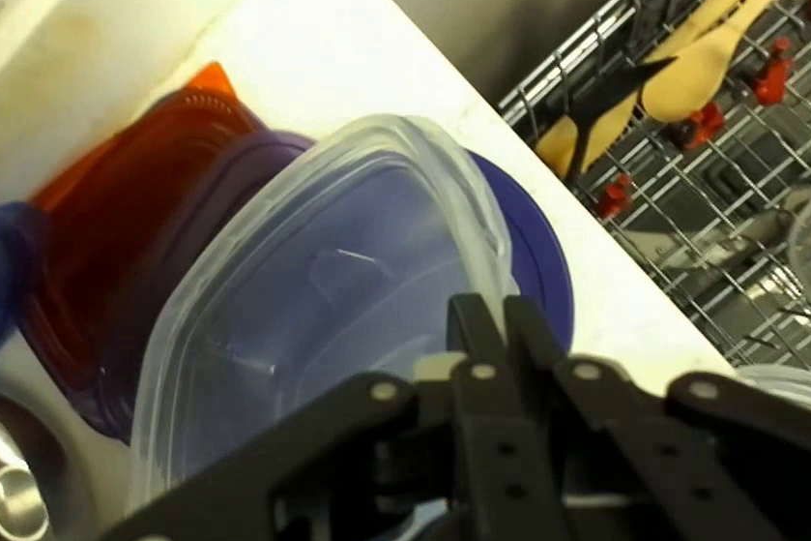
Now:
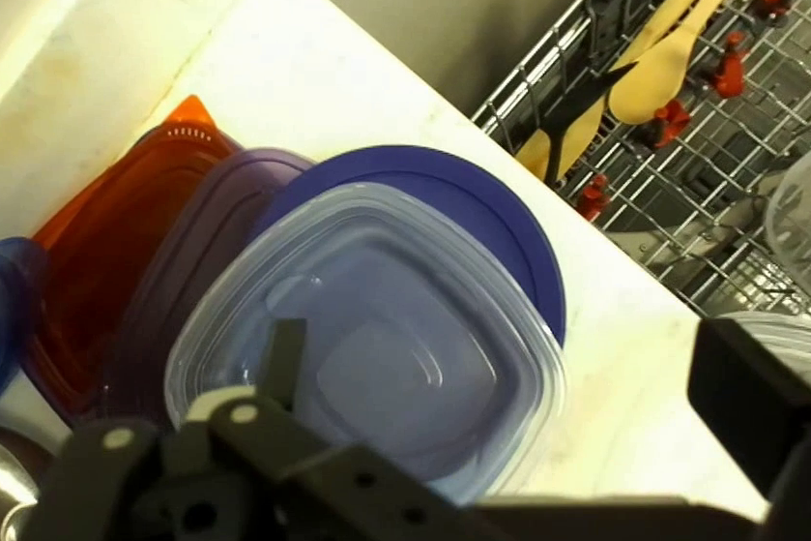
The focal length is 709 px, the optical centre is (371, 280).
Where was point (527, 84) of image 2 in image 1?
[560, 70]
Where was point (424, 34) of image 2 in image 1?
[459, 6]
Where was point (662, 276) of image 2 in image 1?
[676, 282]
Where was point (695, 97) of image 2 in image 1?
[732, 100]
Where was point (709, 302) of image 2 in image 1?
[721, 313]
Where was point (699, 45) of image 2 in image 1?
[743, 44]
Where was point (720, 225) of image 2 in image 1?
[742, 236]
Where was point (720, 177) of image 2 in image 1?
[747, 185]
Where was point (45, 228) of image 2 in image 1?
[47, 191]
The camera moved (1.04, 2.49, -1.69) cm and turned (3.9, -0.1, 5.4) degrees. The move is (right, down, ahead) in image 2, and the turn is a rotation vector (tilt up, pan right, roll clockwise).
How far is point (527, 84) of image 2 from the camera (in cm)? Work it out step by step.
Same point in image 1: (560, 70)
Lens distortion: small
With the camera's turn undone = (560, 70) rotated by (-3.9, 0.1, -5.4) degrees = (540, 105)
Shift in y = 105 − 84 = 21 px
Pixels from centre = 105 − 280 = -175 px
Depth = (focal length × move down − pixels from centre × move ahead) ÷ shift = (709 × 2.49 − (-175) × (-1.69)) ÷ 21 = (1765.41 − 295.75) ÷ 21 = 1469.66 ÷ 21 = 70.0 cm
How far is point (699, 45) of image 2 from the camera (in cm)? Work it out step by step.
Same point in image 1: (743, 44)
Lens distortion: small
With the camera's turn undone = (743, 44) rotated by (-3.9, 0.1, -5.4) degrees = (715, 63)
Shift in y = 63 − 45 = 18 px
Pixels from centre = 63 − 280 = -217 px
Depth = (focal length × move down − pixels from centre × move ahead) ÷ shift = (709 × 2.49 − (-217) × (-1.69)) ÷ 18 = (1765.41 − 366.73) ÷ 18 = 1398.68 ÷ 18 = 77.7 cm
